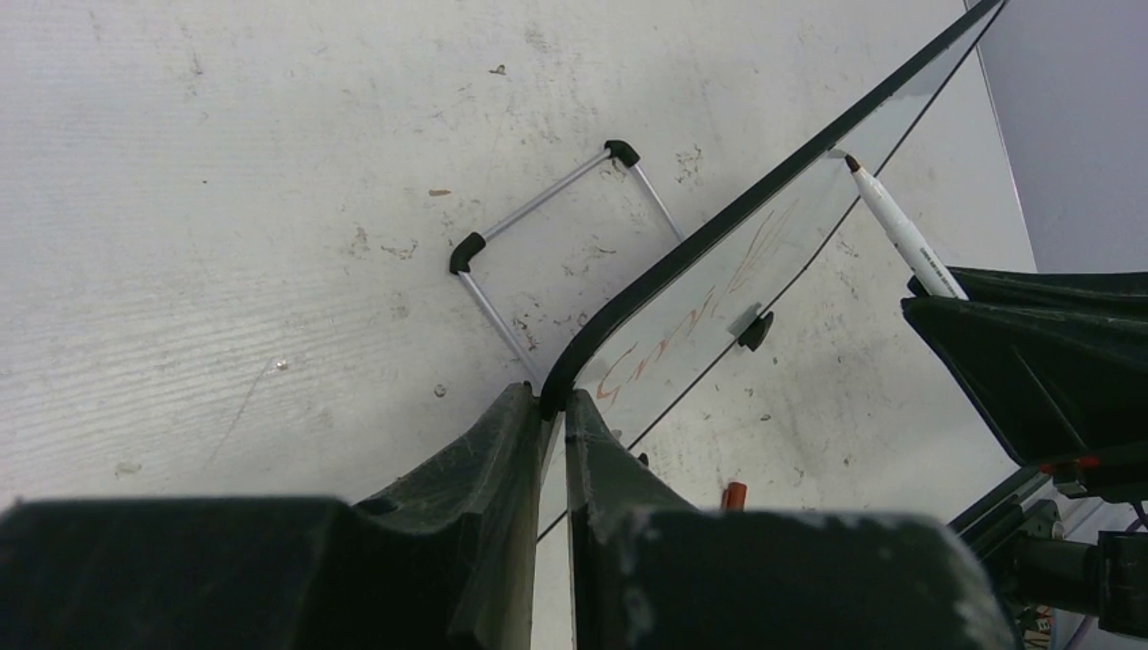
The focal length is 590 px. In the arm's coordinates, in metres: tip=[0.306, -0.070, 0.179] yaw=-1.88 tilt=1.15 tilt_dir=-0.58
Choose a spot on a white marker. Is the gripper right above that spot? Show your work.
White marker: pixel (910, 244)
Where the gripper would land: (389, 420)
Gap right in the image ≈ 0.148 m
Gap up in the image ≈ 0.065 m
Image right, in the arm's axes = (cos(yaw), sin(yaw)) = (cos(-1.88), sin(-1.88)) = (-0.304, -0.953)
Image up, in the arm's axes = (-sin(yaw), cos(yaw)) = (0.953, -0.304)
Move = gap right × image right + gap up × image up = 0.148 × (-0.304, -0.953) + 0.065 × (0.953, -0.304) = (0.017, -0.161) m
Goal = tip + move = (0.306, -0.070) + (0.017, -0.161) = (0.323, -0.231) m
Length of the move = √(0.017² + (-0.161)²) = 0.162 m
Lined up (within 0.02 m)? 0.162 ≥ 0.02, so no
